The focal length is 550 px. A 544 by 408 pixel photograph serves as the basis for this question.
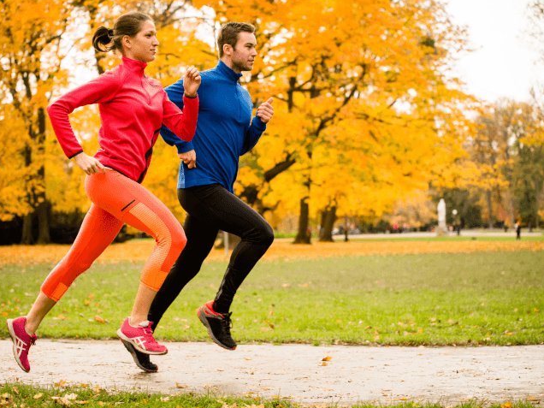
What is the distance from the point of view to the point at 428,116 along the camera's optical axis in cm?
2118

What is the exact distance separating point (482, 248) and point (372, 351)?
2142 centimetres

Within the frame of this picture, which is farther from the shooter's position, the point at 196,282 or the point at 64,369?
the point at 196,282

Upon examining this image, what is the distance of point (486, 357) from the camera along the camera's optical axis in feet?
13.9

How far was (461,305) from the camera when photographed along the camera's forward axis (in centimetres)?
773

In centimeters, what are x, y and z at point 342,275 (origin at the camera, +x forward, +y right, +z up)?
(1271, 163, -167)

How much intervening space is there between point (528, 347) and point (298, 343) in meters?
1.99

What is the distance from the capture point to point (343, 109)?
18631mm

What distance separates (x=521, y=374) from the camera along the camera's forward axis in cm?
361

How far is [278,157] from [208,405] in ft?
62.7

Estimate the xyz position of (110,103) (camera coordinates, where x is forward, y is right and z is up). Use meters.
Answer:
(3.28, -0.97, 0.61)

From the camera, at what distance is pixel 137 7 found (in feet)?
58.8

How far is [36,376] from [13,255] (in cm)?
1889

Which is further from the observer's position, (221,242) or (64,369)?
(221,242)

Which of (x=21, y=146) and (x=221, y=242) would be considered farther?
(x=221, y=242)

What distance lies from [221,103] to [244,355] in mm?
2022

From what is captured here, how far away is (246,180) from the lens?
19.2 meters

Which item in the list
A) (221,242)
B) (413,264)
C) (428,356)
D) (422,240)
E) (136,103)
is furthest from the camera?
(422,240)

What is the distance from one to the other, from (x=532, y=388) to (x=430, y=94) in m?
17.8

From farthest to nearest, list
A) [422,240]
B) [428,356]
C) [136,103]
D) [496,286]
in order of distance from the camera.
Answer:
[422,240], [496,286], [428,356], [136,103]

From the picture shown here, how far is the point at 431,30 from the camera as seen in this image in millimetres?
20822

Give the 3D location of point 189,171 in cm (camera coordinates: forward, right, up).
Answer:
(365, -55, 22)

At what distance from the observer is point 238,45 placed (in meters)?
3.76
